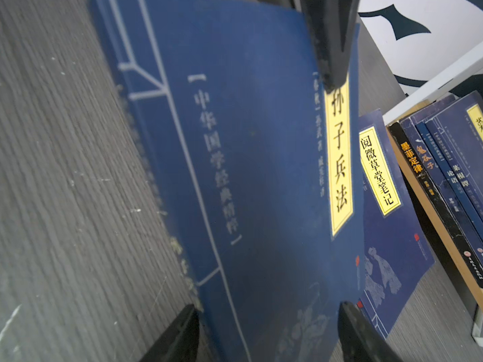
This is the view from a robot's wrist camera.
Suppose the book at (242,189) doesn't move. Would the label at (338,161) have to travel farther from the camera or closer to the camera to reach it?
a. farther b. closer
b
Relative to the gripper, is the label at (338,161) on the left side?
a. No b. Yes
a
Taking the book at (242,189) as the fixed target, in which direction, right or left, must the label at (338,161) travel within the frame?
a. left b. right
a
